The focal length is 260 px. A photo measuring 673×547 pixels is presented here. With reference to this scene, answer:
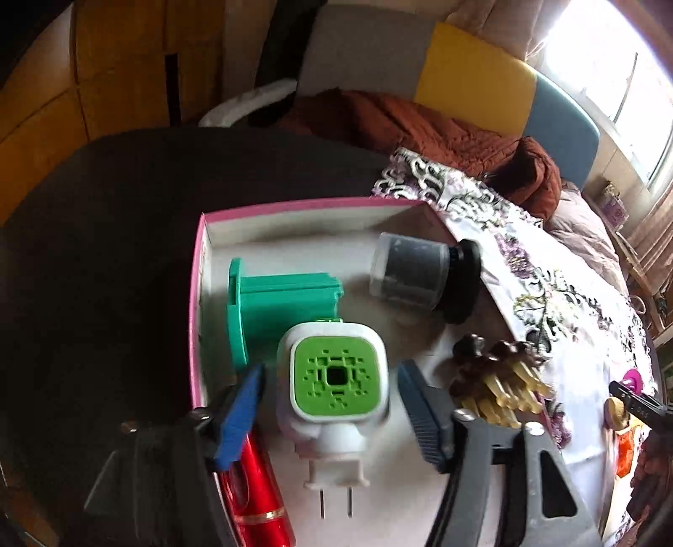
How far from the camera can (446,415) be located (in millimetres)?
75

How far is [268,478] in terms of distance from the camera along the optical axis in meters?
0.09

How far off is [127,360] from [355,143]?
1.794 ft

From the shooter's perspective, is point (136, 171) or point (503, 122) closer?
point (136, 171)

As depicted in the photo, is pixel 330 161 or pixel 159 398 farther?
pixel 330 161

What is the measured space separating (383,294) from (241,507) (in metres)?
0.14

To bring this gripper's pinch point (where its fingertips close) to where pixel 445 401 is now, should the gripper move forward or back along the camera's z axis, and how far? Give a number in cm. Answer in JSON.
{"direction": "back", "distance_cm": 4.8}

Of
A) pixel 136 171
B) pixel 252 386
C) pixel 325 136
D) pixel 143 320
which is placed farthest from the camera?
pixel 325 136

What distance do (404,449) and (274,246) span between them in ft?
0.54

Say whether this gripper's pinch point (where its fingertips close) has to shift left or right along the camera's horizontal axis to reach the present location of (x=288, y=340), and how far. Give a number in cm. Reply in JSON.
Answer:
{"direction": "left", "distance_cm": 1.8}

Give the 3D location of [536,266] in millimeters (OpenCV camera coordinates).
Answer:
(255, -34, 246)

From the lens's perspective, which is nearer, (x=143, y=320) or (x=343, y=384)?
(x=343, y=384)

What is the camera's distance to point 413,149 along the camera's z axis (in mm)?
444

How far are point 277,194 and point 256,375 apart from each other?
0.19 metres

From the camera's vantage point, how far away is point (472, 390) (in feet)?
0.35

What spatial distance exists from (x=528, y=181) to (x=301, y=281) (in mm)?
618

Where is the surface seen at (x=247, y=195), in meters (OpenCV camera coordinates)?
(-0.081, -0.095, 0.230)

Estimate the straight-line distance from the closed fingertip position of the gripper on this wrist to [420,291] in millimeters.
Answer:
68

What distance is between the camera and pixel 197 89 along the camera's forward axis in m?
0.72

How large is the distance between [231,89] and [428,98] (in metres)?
0.93

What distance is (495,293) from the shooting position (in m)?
0.20

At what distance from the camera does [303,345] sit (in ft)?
0.35

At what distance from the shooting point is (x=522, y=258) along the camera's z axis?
0.25 meters

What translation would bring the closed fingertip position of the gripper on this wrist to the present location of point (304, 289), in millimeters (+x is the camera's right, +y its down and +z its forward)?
(-13, -37, 1)

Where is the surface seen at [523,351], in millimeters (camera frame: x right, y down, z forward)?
(96, 28, 101)

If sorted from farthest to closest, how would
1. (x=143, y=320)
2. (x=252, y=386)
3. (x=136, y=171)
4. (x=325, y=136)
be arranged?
1. (x=325, y=136)
2. (x=136, y=171)
3. (x=143, y=320)
4. (x=252, y=386)

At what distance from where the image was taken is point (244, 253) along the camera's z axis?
18.4 cm
